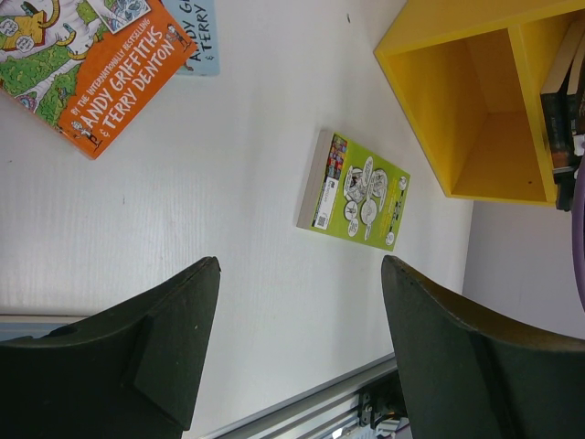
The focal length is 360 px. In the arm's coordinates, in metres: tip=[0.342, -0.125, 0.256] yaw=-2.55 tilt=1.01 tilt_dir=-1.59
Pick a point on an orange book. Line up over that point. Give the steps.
Orange book: pixel (84, 63)
Spot straight below the gripper: (128, 221)
Offset right in the image ≈ -0.038 m
Offset up in the image ≈ 0.122 m
Image right, in the arm's axes = (cos(yaw), sin(yaw)) = (cos(-2.55), sin(-2.55)) = (-0.830, -0.558)
Image up, in the arm's axes = (-sin(yaw), cos(yaw)) = (0.558, -0.830)
Move = offset right · image right + offset up · image up = -0.038 · (-0.830, -0.558) + 0.122 · (0.558, -0.830) = (0.100, -0.080) m
Goal = tip + move = (0.342, -0.125) + (0.100, -0.080) = (0.442, -0.205) m
Length of the move = √(0.100² + (-0.080)²) = 0.128 m
Lined up before the move (within 0.02 m)? 0.128 ≥ 0.02, so no
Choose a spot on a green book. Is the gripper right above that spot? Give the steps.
Green book: pixel (354, 198)
Spot straight below the gripper: (128, 221)
Offset right in the image ≈ 0.290 m
Offset up in the image ≈ 0.011 m
Image right, in the arm's axes = (cos(yaw), sin(yaw)) = (cos(-2.55), sin(-2.55)) = (-0.830, -0.558)
Image up, in the arm's axes = (-sin(yaw), cos(yaw)) = (0.558, -0.830)
Move = offset right · image right + offset up · image up = 0.290 · (-0.830, -0.558) + 0.011 · (0.558, -0.830) = (-0.235, -0.171) m
Goal = tip + move = (0.342, -0.125) + (-0.235, -0.171) = (0.107, -0.296) m
Length of the move = √((-0.235)² + (-0.171)²) = 0.291 m
Lined up (within 0.02 m)? 0.291 ≥ 0.02, so no
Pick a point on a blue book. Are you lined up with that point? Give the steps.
Blue book: pixel (196, 14)
Spot straight below the gripper: (128, 221)
Offset right in the image ≈ 0.060 m
Offset up in the image ≈ 0.190 m
Image right, in the arm's axes = (cos(yaw), sin(yaw)) = (cos(-2.55), sin(-2.55)) = (-0.830, -0.558)
Image up, in the arm's axes = (-sin(yaw), cos(yaw)) = (0.558, -0.830)
Move = offset right · image right + offset up · image up = 0.060 · (-0.830, -0.558) + 0.190 · (0.558, -0.830) = (0.056, -0.191) m
Goal = tip + move = (0.342, -0.125) + (0.056, -0.191) = (0.398, -0.316) m
Length of the move = √(0.056² + (-0.191)²) = 0.199 m
Lined up (within 0.02 m)? 0.199 ≥ 0.02, so no
